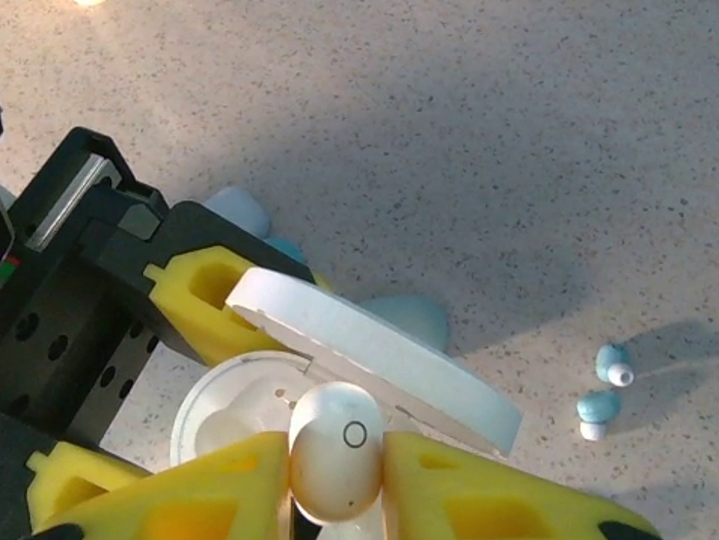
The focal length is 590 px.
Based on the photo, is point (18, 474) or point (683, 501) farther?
point (683, 501)

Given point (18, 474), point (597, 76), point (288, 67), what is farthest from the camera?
point (288, 67)

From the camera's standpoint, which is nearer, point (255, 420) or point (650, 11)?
point (255, 420)

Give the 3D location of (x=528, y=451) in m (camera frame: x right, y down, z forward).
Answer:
(0.089, 0.096, 0.323)

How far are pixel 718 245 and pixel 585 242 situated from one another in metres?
0.07

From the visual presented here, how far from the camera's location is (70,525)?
63mm

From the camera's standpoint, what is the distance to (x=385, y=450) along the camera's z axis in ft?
0.28

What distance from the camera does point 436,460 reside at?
8.2cm

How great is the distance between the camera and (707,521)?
0.30m

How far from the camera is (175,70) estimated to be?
43.8cm

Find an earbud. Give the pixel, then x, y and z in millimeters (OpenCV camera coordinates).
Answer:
[335, 460], at (-4, 28, 89)

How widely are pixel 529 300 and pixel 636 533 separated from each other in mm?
296

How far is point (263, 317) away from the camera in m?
0.11

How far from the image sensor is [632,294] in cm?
34.6

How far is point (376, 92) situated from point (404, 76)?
2.4 cm

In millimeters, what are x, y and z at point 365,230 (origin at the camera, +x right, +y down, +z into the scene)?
(3, -26, 377)

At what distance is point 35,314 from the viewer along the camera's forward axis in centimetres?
12.9

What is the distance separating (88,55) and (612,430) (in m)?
0.46
